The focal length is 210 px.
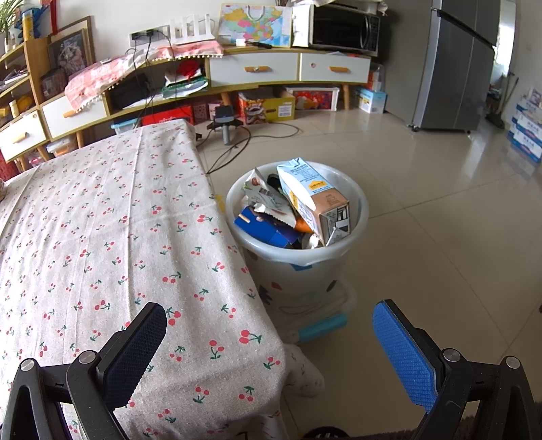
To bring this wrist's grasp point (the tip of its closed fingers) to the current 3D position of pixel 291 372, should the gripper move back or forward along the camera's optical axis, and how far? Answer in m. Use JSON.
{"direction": "forward", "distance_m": 0.038}

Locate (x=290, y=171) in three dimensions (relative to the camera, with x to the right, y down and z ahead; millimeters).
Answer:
(23, -67, 288)

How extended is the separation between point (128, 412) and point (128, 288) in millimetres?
116

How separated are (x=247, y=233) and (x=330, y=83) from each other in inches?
55.32

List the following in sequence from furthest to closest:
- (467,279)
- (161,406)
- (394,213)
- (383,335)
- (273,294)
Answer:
(394,213), (467,279), (273,294), (161,406), (383,335)

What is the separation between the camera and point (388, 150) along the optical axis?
3.613ft

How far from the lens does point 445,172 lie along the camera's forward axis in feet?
3.31

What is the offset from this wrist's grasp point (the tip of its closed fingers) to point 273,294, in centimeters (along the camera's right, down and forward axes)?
(0.2, 6.1, 21.0)

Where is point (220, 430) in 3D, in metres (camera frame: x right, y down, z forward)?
(-0.037, 0.146, 0.125)

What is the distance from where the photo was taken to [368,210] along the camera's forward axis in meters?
0.29

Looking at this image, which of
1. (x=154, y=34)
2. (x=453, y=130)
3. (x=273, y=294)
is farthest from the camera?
(x=453, y=130)

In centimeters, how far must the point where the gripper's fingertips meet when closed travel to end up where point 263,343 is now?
6.8

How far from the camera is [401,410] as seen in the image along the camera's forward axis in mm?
332

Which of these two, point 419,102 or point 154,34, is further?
point 419,102

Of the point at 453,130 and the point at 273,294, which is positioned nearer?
the point at 273,294

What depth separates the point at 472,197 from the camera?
34.18 inches

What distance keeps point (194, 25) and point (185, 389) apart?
152.0cm

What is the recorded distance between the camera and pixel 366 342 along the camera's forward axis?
0.45 meters

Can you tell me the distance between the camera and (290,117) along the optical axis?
125.5 cm

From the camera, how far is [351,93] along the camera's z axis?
1.42m

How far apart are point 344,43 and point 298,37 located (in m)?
0.27

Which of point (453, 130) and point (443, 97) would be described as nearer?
point (443, 97)

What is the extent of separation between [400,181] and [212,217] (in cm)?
89.1

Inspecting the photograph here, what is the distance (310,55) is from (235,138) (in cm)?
64.9

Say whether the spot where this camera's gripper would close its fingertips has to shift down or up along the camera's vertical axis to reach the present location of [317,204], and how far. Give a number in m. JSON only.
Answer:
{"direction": "up", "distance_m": 0.058}

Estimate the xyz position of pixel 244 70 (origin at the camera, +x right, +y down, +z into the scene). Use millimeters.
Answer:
(-136, -797, 1044)

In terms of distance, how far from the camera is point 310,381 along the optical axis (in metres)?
0.23
